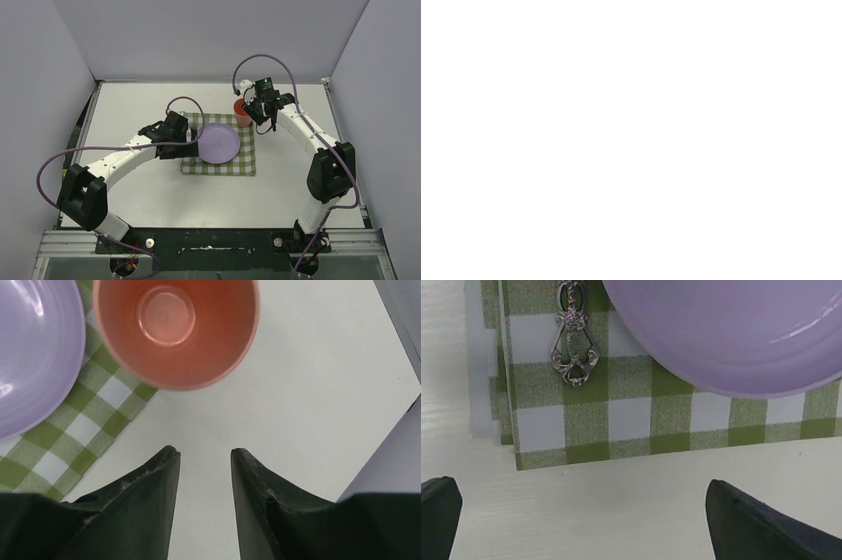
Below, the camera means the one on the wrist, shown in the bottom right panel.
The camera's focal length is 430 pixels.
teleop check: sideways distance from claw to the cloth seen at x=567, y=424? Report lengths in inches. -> left: 0.4
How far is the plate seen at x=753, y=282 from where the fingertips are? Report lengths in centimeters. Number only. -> 15.1
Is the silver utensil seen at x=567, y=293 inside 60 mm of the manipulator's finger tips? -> No
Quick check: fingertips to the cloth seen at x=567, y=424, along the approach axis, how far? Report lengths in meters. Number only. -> 0.073
